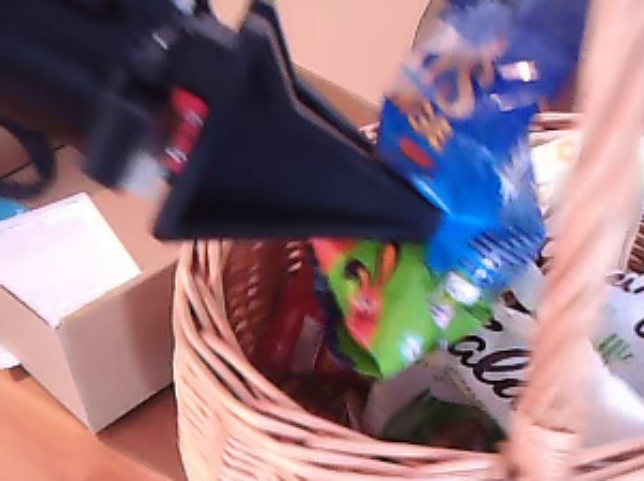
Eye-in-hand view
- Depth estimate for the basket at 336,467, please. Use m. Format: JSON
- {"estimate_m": 0.262}
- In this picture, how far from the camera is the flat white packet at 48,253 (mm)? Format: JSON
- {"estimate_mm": 499}
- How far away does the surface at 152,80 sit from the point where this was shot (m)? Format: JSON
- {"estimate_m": 0.241}
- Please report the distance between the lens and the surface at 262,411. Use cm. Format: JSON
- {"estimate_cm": 27.4}
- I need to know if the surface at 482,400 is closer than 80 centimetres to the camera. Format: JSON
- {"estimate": true}
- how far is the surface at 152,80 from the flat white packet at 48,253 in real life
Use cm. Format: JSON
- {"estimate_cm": 28.1}
